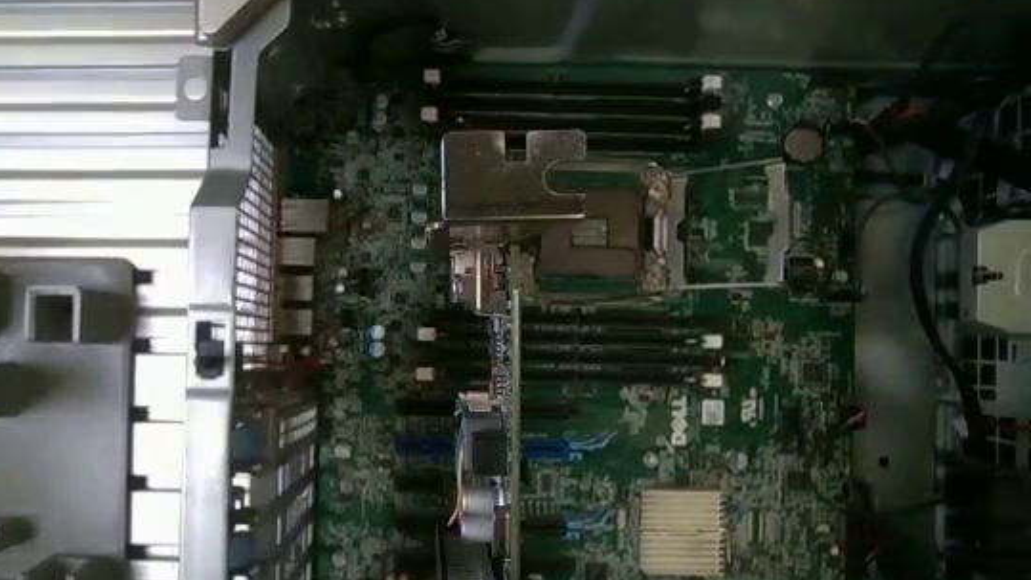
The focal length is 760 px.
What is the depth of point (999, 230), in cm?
32.1
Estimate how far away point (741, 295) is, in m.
0.403
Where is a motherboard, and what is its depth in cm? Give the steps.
Pixel: (683, 393)
Edge pixels: (316, 370), (851, 349)
Size in the image = √((851 − 316)² + (370 − 349)²) = 535 px
Real size ≈ 28.8 cm
Depth = focal length × real size / size in the image = 760 × 28.8 / 535 = 40.9 cm
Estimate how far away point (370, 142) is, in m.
0.411
